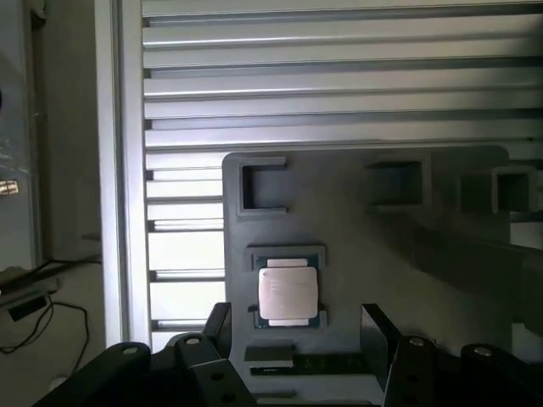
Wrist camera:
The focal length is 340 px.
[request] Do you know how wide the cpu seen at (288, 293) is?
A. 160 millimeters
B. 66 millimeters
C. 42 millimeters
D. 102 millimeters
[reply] C
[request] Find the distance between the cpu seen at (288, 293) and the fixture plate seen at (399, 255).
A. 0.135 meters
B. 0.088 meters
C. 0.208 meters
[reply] B
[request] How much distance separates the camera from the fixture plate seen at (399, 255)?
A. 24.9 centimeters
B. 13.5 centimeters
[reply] A
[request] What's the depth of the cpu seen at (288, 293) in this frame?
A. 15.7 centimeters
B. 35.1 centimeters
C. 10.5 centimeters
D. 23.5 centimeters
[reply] D
